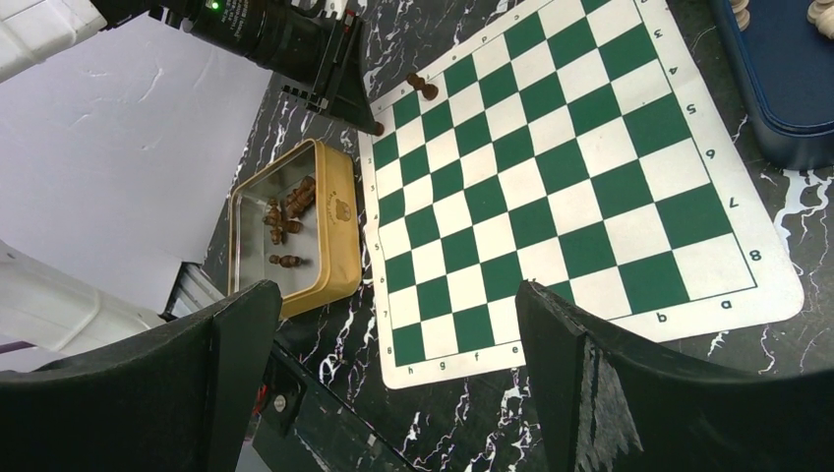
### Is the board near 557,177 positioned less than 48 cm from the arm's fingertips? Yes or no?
Yes

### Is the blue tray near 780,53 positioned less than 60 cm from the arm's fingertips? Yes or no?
Yes

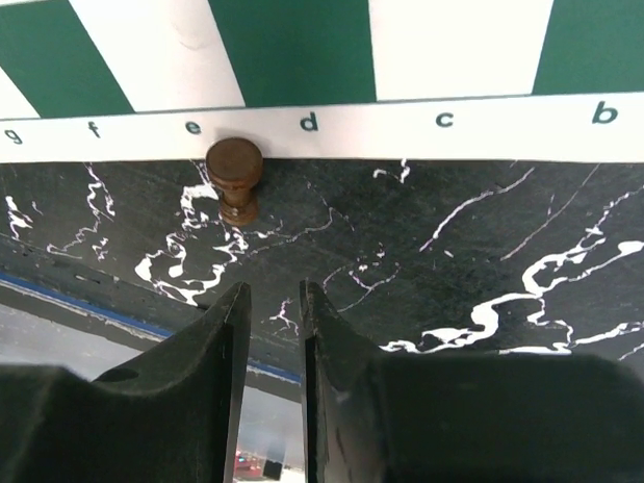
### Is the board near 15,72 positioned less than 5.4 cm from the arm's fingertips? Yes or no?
No

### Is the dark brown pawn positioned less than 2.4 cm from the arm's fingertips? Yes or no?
No

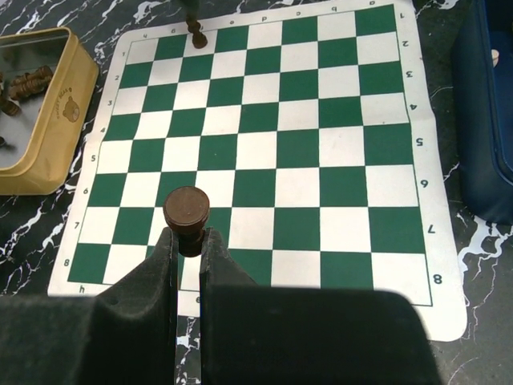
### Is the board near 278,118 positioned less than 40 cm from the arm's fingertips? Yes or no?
Yes

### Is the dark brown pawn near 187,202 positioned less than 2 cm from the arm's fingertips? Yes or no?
No

